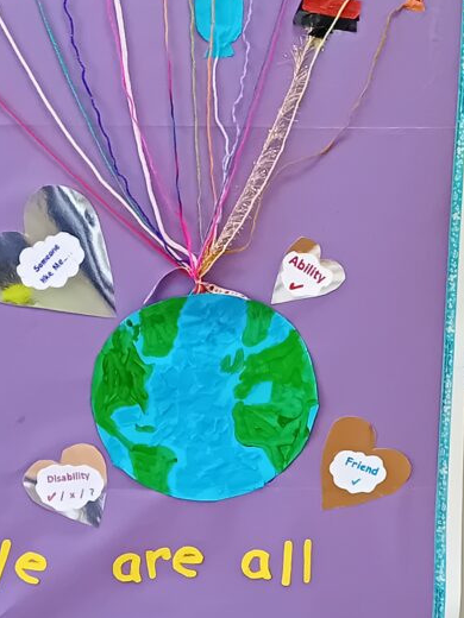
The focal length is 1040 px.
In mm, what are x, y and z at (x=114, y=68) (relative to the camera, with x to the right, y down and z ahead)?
(-126, -259, 1106)

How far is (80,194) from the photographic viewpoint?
113 cm

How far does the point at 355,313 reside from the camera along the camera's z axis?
1175mm

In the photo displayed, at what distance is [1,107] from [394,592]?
715mm

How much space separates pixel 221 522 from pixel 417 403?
263 mm

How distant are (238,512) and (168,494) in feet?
0.28

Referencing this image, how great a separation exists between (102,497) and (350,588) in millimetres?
311

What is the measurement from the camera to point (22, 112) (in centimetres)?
111

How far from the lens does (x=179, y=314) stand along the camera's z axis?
1.15 metres

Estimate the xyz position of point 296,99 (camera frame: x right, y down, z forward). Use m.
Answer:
(0.07, -0.23, 1.12)

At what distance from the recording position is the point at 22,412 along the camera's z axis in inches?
45.8

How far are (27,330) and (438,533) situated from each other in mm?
531

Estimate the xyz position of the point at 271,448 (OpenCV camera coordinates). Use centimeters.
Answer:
(5, 16, 119)

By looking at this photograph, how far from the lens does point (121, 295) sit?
1.15 m

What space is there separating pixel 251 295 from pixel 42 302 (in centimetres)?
23

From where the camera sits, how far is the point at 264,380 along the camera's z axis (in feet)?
3.85

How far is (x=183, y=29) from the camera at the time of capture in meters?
1.11

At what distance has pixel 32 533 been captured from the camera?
1.18 meters
